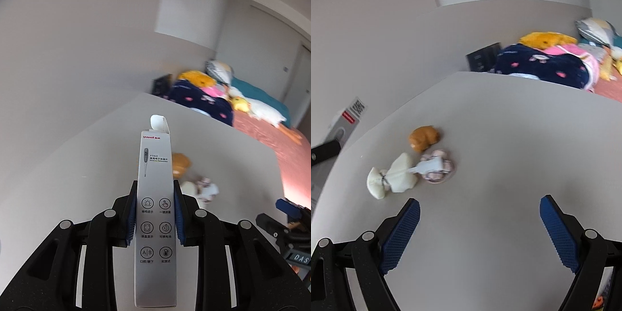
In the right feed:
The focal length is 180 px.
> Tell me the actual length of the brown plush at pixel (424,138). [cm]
Probably 4.8 cm.
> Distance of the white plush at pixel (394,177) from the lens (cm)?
That's 19.5 cm.
